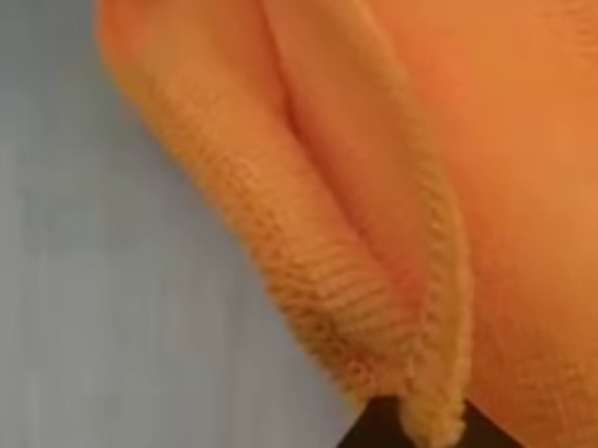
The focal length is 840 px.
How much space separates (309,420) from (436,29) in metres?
0.07

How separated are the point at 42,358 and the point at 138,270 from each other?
0.02m

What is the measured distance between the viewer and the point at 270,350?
0.454 ft

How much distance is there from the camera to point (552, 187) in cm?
12.6

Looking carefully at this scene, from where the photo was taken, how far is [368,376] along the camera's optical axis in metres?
0.12

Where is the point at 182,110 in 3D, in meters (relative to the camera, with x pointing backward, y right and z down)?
(-0.136, -0.018, -0.018)

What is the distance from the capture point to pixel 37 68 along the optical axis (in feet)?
0.57

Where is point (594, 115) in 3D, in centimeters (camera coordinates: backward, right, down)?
(-13.1, 4.7, -1.7)

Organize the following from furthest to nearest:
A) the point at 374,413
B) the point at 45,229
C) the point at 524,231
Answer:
1. the point at 45,229
2. the point at 524,231
3. the point at 374,413

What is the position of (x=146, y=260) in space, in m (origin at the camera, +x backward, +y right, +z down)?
(-0.151, -0.027, 0.007)

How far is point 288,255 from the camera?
120mm

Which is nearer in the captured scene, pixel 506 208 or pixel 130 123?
pixel 506 208

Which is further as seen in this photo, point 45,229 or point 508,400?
point 45,229

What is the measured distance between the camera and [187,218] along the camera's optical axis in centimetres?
15.2

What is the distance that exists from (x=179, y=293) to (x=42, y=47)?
0.06m

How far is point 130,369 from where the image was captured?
5.67 inches

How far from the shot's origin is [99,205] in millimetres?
158

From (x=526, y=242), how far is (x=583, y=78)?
0.099ft

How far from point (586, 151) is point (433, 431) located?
0.193 ft

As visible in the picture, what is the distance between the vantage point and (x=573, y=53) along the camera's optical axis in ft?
0.44

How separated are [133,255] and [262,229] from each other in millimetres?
38

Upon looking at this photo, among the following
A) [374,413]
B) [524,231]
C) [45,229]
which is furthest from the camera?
[45,229]
